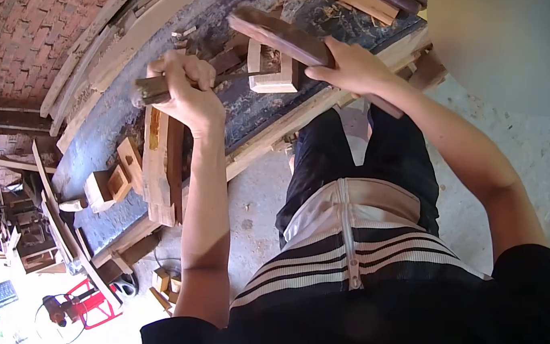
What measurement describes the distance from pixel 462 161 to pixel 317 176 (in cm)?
32.1

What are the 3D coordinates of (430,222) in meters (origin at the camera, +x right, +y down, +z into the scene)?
(0.263, 0.092, 0.357)

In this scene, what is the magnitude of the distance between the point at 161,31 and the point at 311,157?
522mm

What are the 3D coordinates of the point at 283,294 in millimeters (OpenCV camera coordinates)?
(6, 108, 198)

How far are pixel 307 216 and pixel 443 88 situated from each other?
0.99m

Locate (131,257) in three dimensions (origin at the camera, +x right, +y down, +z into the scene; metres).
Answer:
(-0.803, 0.490, 1.168)

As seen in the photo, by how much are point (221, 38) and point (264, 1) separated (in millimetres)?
133

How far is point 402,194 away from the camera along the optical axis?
1.243ft

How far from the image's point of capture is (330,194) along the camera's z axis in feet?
1.34

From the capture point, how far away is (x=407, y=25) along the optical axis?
15.47 inches

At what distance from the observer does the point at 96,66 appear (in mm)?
872

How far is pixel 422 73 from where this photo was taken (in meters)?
0.77

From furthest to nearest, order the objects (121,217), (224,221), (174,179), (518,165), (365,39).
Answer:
(518,165) → (121,217) → (174,179) → (365,39) → (224,221)

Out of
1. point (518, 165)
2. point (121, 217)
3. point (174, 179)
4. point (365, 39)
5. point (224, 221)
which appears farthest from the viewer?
point (518, 165)

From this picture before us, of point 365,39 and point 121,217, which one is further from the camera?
point 121,217

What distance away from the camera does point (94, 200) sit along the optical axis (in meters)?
0.58

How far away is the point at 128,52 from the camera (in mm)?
831

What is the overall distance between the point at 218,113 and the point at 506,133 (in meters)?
1.44

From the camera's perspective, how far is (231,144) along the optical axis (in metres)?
0.52

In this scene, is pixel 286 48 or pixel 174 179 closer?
pixel 286 48

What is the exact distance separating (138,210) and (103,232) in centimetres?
23.2

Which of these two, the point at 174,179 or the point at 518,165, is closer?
the point at 174,179

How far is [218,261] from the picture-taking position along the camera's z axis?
1.142ft
